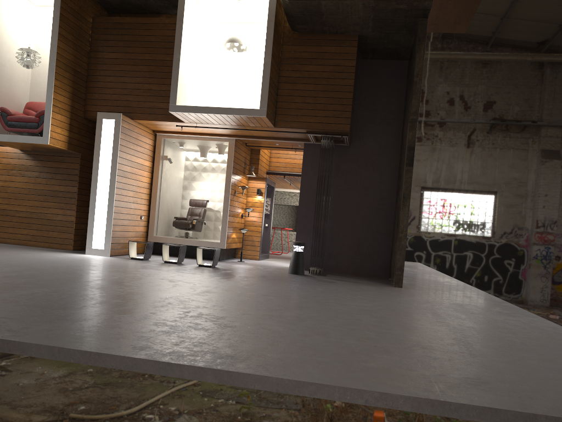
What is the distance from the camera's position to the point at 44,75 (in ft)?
37.0

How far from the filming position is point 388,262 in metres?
11.3

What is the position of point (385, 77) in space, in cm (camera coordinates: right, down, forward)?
(244, -369, 1136)

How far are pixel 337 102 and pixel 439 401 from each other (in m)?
8.21

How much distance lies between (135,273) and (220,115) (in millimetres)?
3744

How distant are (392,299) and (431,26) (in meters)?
10.9

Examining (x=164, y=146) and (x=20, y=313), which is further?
(x=164, y=146)

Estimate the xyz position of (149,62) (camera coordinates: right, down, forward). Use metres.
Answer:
(-2.93, -3.85, 10.83)

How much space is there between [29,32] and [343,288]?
9.29 meters

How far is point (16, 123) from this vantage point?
10242 millimetres

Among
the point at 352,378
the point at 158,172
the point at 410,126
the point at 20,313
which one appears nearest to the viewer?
the point at 352,378

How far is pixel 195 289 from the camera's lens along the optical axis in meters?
6.53

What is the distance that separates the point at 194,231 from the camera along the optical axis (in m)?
13.7

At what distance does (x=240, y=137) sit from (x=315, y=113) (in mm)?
2197

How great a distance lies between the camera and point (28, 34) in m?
11.2

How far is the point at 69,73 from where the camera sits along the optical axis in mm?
10466

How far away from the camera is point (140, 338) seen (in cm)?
364

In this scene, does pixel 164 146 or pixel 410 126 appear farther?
pixel 164 146

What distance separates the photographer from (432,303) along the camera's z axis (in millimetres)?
7406

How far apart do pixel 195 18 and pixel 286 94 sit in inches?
99.6

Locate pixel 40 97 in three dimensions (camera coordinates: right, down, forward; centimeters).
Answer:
(-560, -320, 1131)

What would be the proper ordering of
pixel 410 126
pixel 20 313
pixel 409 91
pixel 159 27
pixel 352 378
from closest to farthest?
pixel 352 378
pixel 20 313
pixel 410 126
pixel 409 91
pixel 159 27
